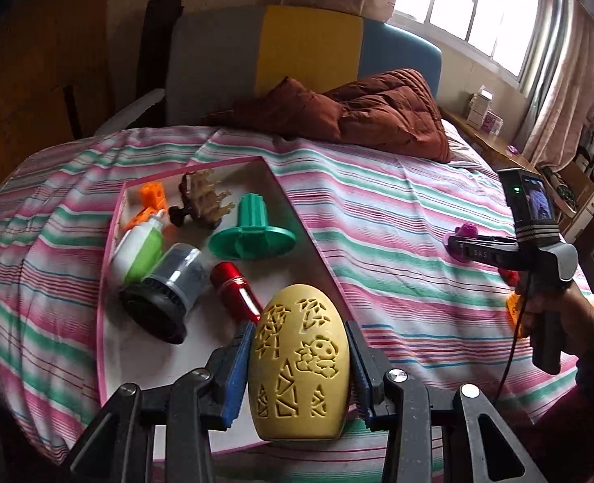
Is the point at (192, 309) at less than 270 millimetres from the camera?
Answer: Yep
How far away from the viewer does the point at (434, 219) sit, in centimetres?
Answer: 34.6 centimetres
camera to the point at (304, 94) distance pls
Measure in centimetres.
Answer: 39.0 centimetres
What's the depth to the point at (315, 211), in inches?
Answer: 11.5 inches
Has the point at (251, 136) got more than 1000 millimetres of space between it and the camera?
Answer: Nope
